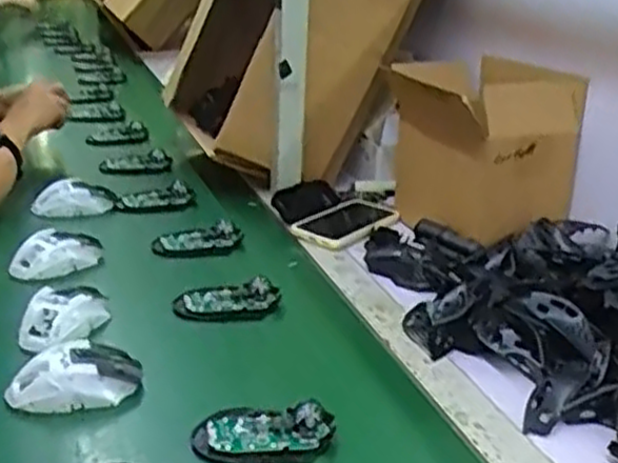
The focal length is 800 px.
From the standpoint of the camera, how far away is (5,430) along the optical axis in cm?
67.4

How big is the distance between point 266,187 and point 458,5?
0.391 m

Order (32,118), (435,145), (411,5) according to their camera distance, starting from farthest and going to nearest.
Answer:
(32,118), (411,5), (435,145)

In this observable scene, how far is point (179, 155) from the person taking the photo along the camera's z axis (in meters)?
1.419

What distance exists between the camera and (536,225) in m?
0.931

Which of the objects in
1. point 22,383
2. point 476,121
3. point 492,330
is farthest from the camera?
point 476,121

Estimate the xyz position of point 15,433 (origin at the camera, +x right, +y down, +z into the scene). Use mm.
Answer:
(-250, 172, 673)

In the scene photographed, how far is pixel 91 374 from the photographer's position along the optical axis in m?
0.703

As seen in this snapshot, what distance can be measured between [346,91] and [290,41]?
0.406ft

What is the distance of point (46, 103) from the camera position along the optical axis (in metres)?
1.360

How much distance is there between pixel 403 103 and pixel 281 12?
20.8 centimetres

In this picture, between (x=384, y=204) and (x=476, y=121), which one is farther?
(x=384, y=204)

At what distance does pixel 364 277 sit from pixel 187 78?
0.558 meters

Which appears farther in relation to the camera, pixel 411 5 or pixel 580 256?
pixel 411 5

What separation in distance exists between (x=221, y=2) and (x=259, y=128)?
31.8cm

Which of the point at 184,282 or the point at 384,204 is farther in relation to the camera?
the point at 384,204

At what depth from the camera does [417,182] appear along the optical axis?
43.34 inches

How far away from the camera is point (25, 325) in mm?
793

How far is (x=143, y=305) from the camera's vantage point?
34.78 inches

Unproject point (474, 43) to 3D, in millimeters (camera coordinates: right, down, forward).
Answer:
(248, -283, 1213)

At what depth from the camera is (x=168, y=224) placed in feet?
3.641

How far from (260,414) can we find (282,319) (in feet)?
0.634

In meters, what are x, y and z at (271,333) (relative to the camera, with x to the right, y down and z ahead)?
(-0.040, 0.106, 0.836)
